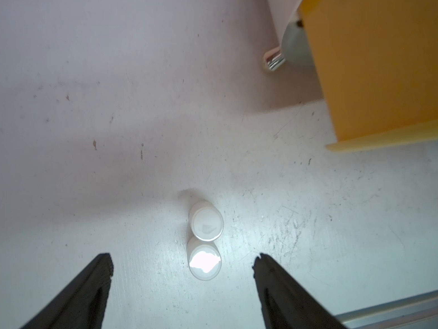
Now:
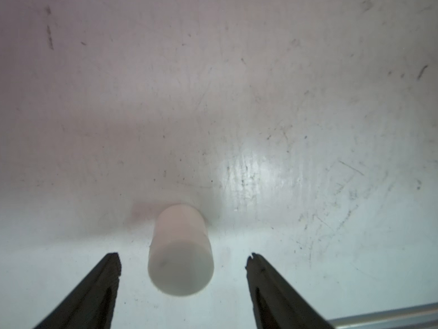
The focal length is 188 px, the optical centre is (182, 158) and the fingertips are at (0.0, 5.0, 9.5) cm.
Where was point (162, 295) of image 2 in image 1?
[191, 302]
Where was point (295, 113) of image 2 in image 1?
[254, 182]
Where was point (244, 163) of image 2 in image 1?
[233, 209]
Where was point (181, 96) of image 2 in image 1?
[198, 176]
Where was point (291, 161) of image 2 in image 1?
[257, 207]
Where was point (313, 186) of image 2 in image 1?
[272, 221]
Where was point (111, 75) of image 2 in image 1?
[166, 168]
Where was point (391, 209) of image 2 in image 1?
[321, 233]
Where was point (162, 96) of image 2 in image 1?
[189, 177]
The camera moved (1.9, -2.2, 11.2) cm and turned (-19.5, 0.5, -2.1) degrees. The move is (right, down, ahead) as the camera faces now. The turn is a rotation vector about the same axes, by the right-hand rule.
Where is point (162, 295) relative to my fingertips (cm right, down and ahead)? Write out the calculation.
Match in image 1: (191, 302)
Lens distortion: small
Corrected for the turn = (191, 302) rotated by (19.5, -0.5, 2.1) degrees = (185, 219)
Shift in y = 219 - 295 = -76 px
Pixels from centre = 219 - 158 = 61 px
Depth = (focal length * move down - pixels from centre * move ahead) / shift = (188 * (-2.2) - 61 * 11.2) / (-76) = (-413.6 - 683.2) / (-76) = -1096.8 / (-76) = 14.4 cm
Right of the camera ≈ -1.6 cm
Down from the camera ≈ 9.8 cm
From the fingertips = (right, down, depth) - fingertips = (-1.6, 9.8, 14.4) - (0.0, 5.0, 9.5) = (-1.6, 4.8, 4.9) cm
Between the fingers? no
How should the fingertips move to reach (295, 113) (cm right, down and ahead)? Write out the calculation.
Match in image 1: (254, 182)
Lens distortion: small
Corrected for the turn = (254, 182) rotated by (19.5, -0.5, 2.1) degrees = (253, 120)
Shift in x = 253 - 295 = -42 px
Pixels from centre = 253 - 182 = 71 px
Depth = (focal length * move right - pixels from centre * move ahead) / shift = (188 * 1.9 - 71 * 11.2) / (-42) = (357.2 - 795.2) / (-42) = -438 / (-42) = 10.4 cm
Right of the camera ≈ 6.3 cm
Down from the camera ≈ -2.3 cm
From the fingertips = (right, down, depth) - fingertips = (6.3, -2.3, 10.4) - (0.0, 5.0, 9.5) = (6.3, -7.3, 0.9) cm
Between the fingers? no
